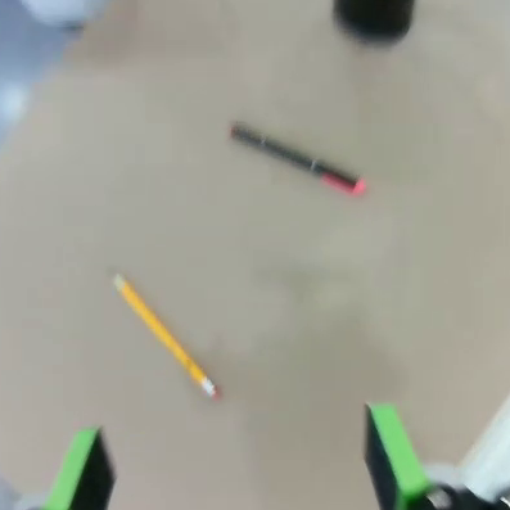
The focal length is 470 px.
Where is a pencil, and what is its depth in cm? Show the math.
Location: (165, 335)
Endpoints: (114, 276), (217, 398)
Apparent span = √((217 - 114)² + (398 - 276)²) = 160 px
True span ≈ 15.3 cm
Distance = focal length · true span / apparent span = 470 · 15.3 / 160 = 44.9 cm
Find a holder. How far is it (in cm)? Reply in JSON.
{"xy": [377, 5], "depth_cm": 33.7}
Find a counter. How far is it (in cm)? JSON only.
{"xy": [433, 275], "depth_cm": 39.1}
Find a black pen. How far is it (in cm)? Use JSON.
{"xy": [298, 158], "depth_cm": 40.7}
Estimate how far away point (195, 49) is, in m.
0.44
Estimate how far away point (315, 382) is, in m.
0.41
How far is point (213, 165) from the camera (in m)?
0.43
